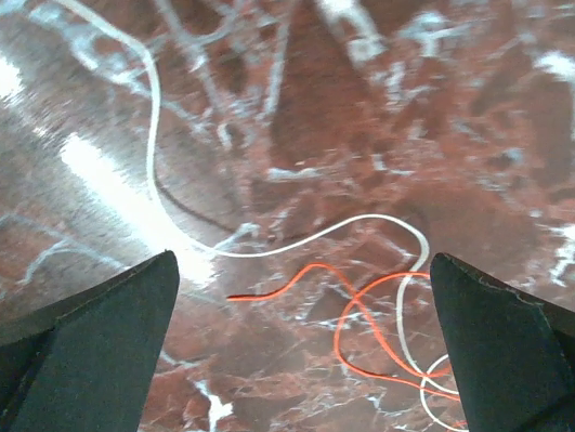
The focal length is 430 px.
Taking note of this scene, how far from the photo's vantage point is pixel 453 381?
0.459 meters

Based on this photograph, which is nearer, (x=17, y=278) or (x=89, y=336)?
(x=89, y=336)

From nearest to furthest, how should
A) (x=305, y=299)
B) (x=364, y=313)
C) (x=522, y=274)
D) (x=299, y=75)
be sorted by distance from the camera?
(x=299, y=75) < (x=305, y=299) < (x=364, y=313) < (x=522, y=274)

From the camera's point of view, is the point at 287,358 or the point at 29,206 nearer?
the point at 29,206

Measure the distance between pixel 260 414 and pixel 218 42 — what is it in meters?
0.333

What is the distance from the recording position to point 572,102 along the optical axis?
271mm

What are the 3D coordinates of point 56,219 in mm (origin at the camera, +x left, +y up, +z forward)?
(125, -2, 234)

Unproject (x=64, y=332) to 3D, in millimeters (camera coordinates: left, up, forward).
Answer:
(42, -22, 82)

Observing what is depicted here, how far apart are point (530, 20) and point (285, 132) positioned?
152 mm

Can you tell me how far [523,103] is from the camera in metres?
0.262

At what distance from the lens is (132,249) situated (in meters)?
0.257

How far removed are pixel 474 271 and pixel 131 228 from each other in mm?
194

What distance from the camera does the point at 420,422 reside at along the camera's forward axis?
19.61 inches

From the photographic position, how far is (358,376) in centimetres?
40.3

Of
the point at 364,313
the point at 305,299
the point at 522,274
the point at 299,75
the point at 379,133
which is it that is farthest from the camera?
the point at 522,274

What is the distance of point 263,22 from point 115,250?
0.155m

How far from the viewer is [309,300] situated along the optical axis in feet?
1.057

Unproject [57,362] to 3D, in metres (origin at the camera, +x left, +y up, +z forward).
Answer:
(0.042, -0.027, 0.080)

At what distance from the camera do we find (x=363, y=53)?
21.8 cm

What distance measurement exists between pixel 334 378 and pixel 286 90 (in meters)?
0.281

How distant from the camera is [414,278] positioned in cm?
33.8

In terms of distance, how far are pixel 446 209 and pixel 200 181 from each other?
17.5 cm

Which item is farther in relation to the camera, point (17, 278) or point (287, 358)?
point (287, 358)
